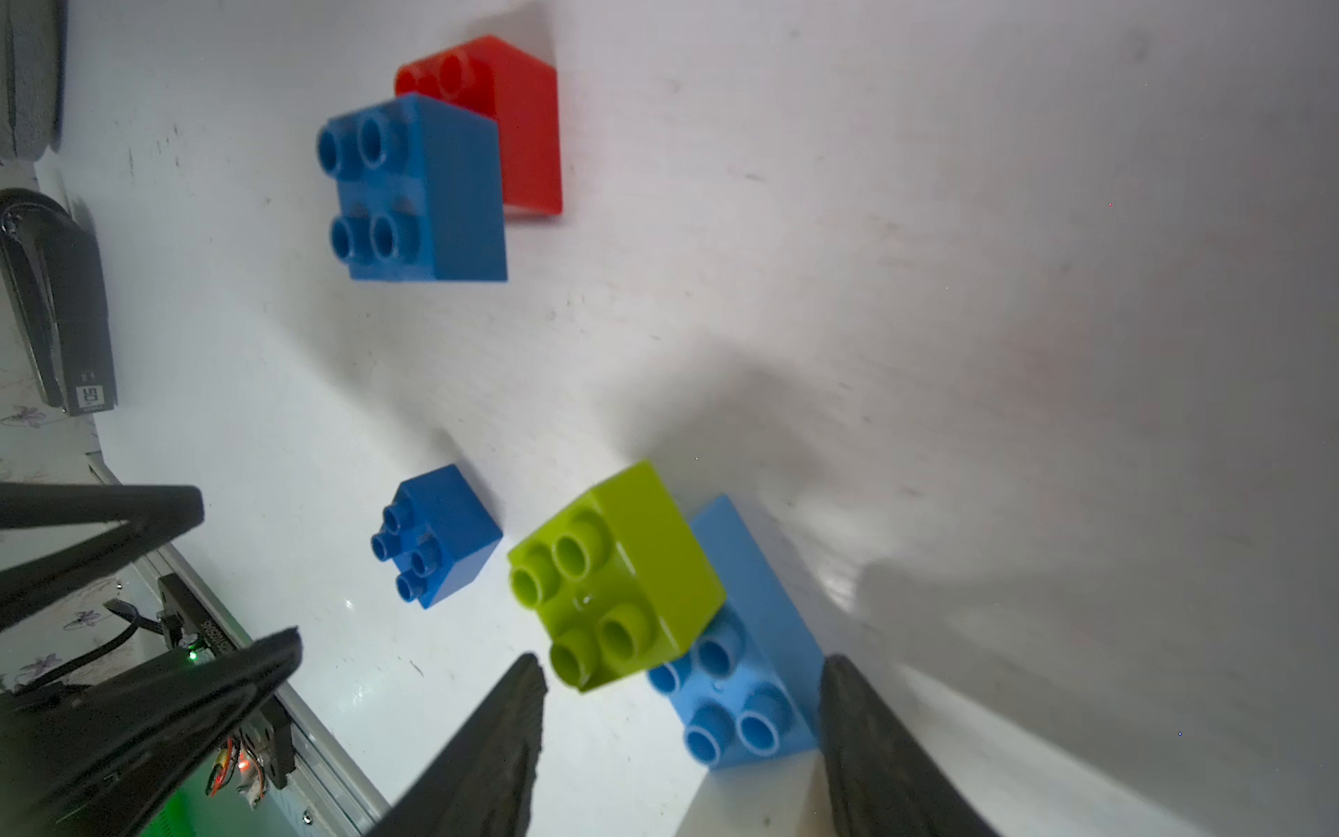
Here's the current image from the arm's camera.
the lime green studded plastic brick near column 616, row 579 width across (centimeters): 3.5
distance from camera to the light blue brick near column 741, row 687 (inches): 3.8
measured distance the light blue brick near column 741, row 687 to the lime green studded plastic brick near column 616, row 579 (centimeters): 3.5
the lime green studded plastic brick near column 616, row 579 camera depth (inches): 3.4
